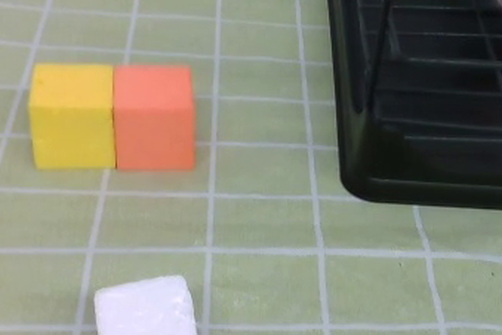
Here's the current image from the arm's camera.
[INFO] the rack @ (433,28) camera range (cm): 54.0
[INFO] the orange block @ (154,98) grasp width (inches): 1.4
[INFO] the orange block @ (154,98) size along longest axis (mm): 50
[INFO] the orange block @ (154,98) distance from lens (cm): 41.3
